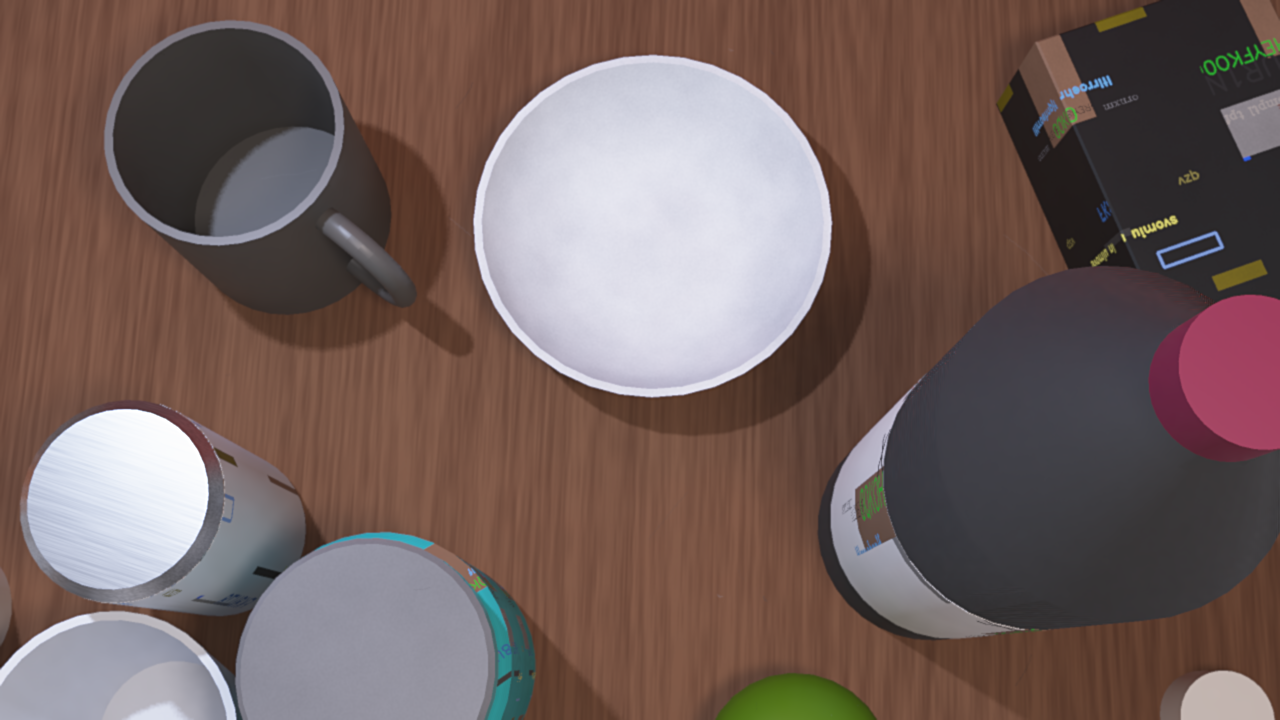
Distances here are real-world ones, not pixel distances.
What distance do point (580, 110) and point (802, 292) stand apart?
12.1 cm

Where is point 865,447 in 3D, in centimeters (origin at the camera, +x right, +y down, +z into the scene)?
(7.7, 3.0, 47.1)

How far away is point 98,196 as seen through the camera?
596mm

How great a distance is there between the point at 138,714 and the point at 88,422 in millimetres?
153

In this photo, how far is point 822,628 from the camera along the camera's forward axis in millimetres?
557

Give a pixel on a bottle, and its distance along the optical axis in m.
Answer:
(1068, 464), 0.303 m

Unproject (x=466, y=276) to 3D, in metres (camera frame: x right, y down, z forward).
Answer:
(-0.074, -0.036, 0.589)

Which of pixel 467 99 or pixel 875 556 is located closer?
pixel 875 556

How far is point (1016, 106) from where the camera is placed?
0.584m

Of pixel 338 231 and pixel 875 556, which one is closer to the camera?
pixel 875 556

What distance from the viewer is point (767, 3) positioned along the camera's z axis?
616mm

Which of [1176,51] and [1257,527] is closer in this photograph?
[1257,527]

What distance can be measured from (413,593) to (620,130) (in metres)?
0.241

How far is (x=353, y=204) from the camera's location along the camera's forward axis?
530mm

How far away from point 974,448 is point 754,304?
0.251 meters

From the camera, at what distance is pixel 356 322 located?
1.917 feet

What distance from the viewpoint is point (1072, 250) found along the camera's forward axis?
578 millimetres

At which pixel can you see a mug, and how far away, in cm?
(248, 163), 59.5 cm

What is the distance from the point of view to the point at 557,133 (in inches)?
22.76
